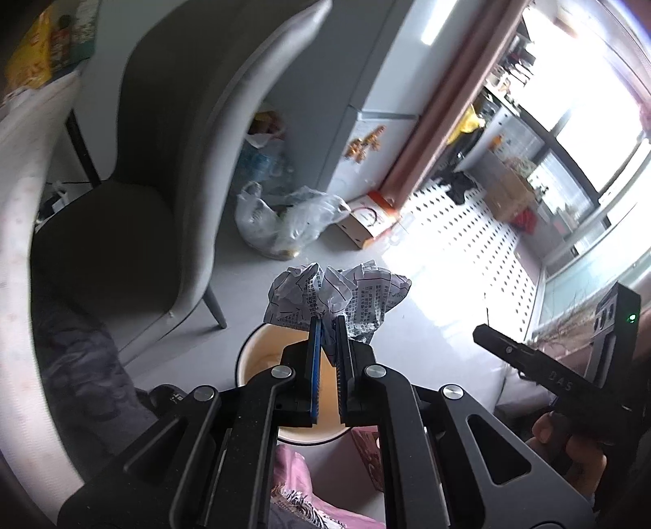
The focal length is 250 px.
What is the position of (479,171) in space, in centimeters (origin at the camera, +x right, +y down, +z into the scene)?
(162.3, -93.7, 215.4)

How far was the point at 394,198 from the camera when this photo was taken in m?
1.23

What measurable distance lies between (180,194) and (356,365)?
24.7 centimetres

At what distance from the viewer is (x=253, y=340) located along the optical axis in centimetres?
40.0

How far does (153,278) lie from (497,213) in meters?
2.49

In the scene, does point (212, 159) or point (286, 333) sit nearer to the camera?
point (212, 159)

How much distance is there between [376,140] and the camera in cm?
83.7

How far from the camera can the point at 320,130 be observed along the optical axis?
0.80 m

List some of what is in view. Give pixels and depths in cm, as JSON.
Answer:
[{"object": "crumpled printed paper", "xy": [337, 297], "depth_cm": 13.0}]

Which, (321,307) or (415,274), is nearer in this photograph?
(321,307)

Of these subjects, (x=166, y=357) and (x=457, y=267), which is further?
(x=457, y=267)

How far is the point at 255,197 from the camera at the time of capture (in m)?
0.80

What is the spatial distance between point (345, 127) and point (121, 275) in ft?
2.40

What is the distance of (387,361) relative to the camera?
2.859 ft

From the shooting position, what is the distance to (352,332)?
0.14 meters

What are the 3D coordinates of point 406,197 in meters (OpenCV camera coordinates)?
(0.395, -0.307, 1.153)

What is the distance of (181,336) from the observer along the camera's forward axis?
690 mm

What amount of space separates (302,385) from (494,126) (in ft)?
7.64
